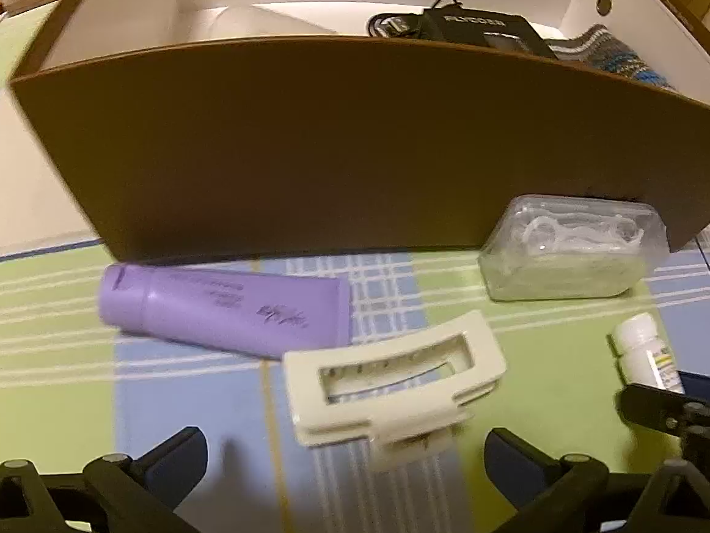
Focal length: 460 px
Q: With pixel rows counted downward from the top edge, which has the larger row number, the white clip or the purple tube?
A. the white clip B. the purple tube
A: A
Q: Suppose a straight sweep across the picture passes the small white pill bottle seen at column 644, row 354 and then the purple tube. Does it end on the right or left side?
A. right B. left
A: B
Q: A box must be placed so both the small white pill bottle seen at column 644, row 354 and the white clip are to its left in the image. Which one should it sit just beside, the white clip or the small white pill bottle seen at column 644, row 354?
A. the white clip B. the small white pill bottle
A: B
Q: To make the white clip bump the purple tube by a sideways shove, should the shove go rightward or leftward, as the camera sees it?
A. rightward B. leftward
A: B
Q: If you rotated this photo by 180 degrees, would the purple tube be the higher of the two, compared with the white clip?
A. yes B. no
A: B
